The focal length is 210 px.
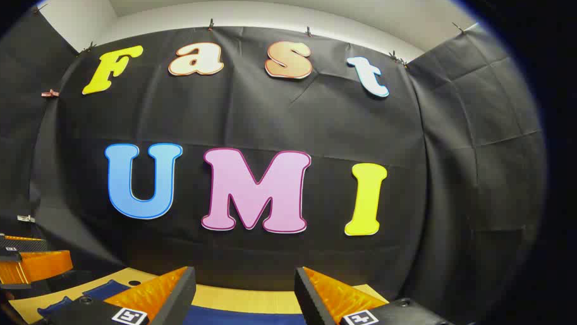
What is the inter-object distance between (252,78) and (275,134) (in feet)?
0.98

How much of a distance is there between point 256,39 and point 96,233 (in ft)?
4.24

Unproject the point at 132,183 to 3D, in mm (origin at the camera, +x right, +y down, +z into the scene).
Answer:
(-580, 78, 596)

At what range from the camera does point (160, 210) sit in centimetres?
60.6

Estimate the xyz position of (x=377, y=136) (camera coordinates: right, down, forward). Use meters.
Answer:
(0.418, -0.141, 0.878)

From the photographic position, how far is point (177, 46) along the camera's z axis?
743mm

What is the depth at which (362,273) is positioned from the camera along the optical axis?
762 millimetres

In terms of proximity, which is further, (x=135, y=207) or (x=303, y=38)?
(x=303, y=38)

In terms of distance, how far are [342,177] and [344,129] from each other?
0.23 m

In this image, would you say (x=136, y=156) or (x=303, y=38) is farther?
(x=303, y=38)

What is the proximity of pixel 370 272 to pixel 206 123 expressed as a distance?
102.4 cm

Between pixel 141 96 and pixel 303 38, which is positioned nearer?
pixel 141 96

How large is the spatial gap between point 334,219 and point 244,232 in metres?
0.35

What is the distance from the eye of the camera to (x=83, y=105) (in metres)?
0.54

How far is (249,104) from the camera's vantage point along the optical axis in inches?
29.94

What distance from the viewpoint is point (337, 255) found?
2.436 feet

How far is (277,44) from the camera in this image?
0.89 metres

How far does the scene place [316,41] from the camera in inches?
37.08

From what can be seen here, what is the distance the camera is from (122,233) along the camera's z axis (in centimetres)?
55.6

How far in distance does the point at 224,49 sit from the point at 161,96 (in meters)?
0.40

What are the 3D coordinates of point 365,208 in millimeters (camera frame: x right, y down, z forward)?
(330, 205, 791)
